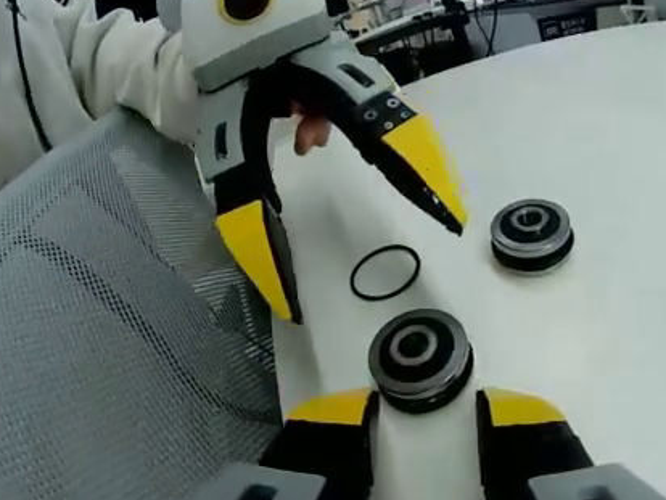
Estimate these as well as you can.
Between the spot at <550, 399> and the spot at <562, 277>, the greater distance from the camera belongs to the spot at <562, 277>.
The camera sees the spot at <573, 291> at a depth of 0.126 m.
Measured from the camera, the spot at <335, 238> is 0.251 m away.
Measured from the camera, the closer of the spot at <422, 272> and the spot at <409, 393> is the spot at <409, 393>.
The estimated distance from the spot at <550, 293> to the spot at <573, 291> is 0.011 m.
The estimated depth of the spot at <550, 293> from the camera is 0.133 m.
The spot at <550, 399> and the spot at <562, 277> are 0.064 m apart.
